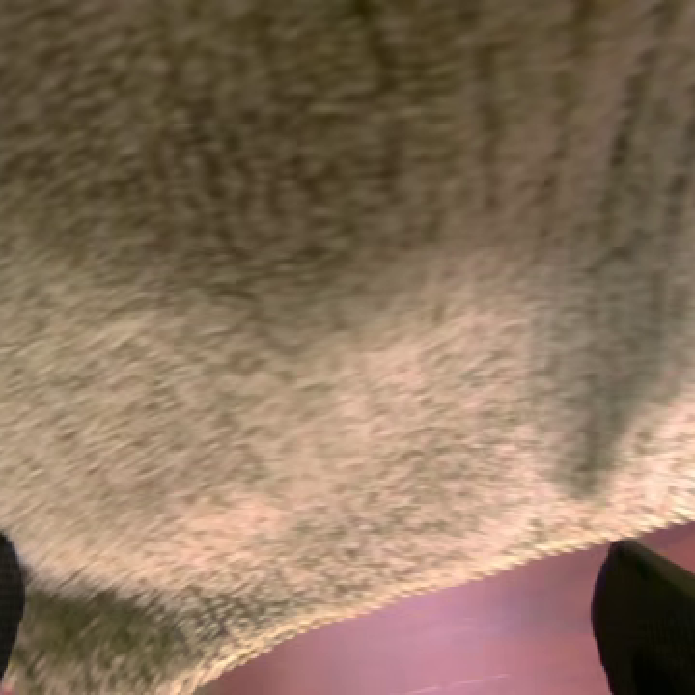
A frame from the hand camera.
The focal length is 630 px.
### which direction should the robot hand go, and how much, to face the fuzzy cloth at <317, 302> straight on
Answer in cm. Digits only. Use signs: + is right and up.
(0, 4)

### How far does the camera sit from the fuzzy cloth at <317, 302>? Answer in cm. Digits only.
7

